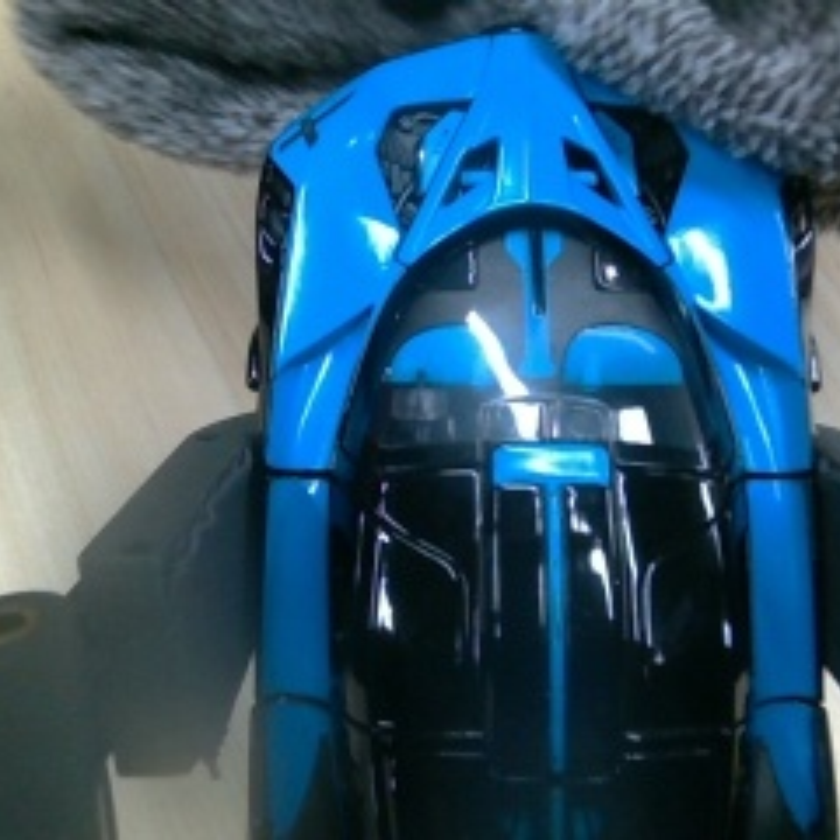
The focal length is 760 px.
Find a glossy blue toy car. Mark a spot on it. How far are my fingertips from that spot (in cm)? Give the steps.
Where the fingertips would meet: at (513, 463), depth ~ 11.2 cm
Glossy blue toy car: at (530, 358), depth ~ 7.6 cm
Forward = object depth - fingertip depth = 7.6 - 11.2 = -3.6 cm
Right of the fingertips ~ -0.1 cm
Down from the fingertips ~ -1.3 cm
Straight-line distance = sqrt(forward**2 + right**2 + down**2) = sqrt((-3.6)**2 + (-0.1)**2 + (-1.3)**2) = 3.8 cm
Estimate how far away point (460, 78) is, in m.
0.085
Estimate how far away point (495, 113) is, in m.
0.083
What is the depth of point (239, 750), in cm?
13.3
